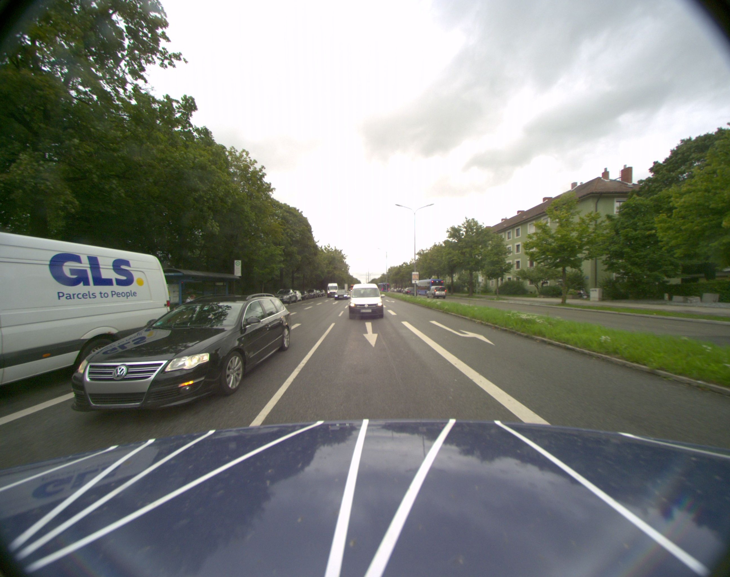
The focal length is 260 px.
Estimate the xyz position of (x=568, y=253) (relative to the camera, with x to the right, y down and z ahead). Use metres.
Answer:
(15.93, -2.99, 20.20)

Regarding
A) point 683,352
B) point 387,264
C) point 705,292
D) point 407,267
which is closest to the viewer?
point 683,352

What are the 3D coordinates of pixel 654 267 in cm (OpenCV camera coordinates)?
(2241, -185, 1994)

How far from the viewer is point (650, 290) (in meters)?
20.1

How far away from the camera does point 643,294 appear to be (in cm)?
2117

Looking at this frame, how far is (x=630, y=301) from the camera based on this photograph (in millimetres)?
21787

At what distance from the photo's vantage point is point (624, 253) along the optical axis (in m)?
21.2

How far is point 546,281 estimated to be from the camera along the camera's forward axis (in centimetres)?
3196

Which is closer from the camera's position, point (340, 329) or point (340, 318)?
point (340, 329)

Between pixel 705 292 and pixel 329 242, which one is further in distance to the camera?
pixel 329 242

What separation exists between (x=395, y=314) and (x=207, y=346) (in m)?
12.8

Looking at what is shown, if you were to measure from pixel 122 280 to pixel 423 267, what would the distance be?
59.0 metres

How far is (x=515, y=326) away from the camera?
8482 mm

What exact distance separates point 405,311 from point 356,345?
408 inches

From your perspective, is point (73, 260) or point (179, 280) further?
point (179, 280)

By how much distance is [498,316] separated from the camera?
10.2 metres

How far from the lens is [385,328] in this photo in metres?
10.7

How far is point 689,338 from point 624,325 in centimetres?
309

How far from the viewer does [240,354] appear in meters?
4.13

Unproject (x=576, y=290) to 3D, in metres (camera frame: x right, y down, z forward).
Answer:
(26.01, -0.13, 31.82)

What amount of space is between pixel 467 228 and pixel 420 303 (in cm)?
2320

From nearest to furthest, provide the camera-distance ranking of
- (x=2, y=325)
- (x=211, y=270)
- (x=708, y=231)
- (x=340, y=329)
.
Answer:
(x=2, y=325)
(x=340, y=329)
(x=708, y=231)
(x=211, y=270)

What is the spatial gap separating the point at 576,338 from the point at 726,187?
1185cm
